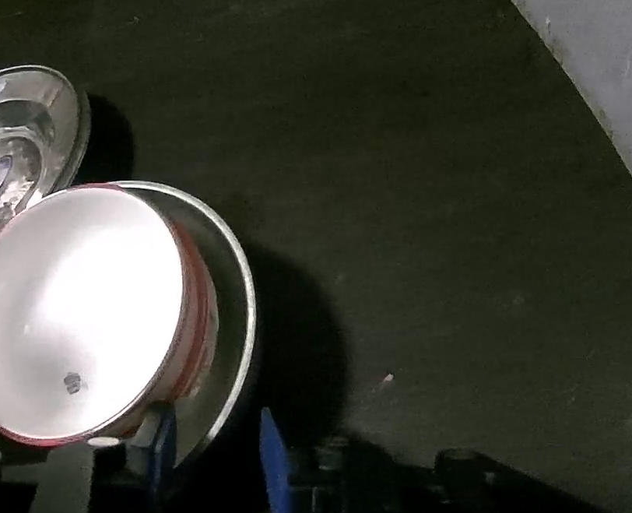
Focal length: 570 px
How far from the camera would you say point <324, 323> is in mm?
about 216 mm
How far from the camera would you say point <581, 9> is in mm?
about 222 mm
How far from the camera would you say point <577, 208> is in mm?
about 219 mm
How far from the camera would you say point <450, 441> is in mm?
about 185 mm
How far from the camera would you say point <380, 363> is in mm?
about 203 mm
